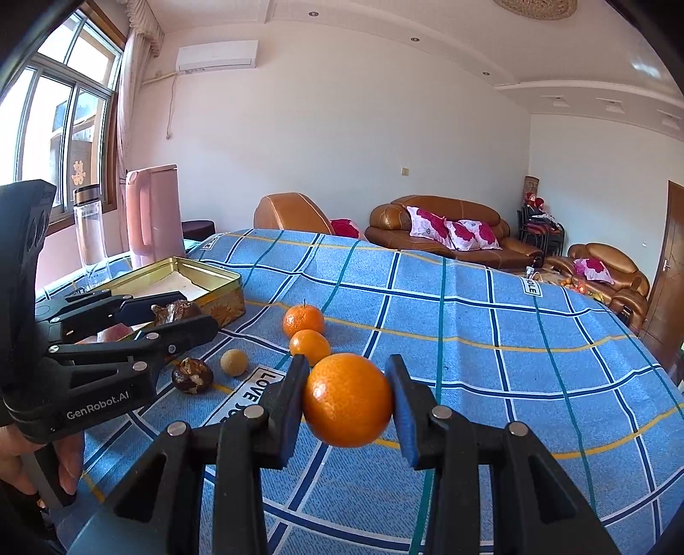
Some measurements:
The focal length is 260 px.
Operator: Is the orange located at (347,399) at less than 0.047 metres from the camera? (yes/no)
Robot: no
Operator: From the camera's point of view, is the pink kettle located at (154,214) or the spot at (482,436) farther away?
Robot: the pink kettle located at (154,214)
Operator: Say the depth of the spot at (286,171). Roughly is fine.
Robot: 2.32 metres
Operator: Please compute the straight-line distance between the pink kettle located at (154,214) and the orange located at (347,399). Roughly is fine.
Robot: 0.53 metres
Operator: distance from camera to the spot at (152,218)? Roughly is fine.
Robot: 0.40 metres
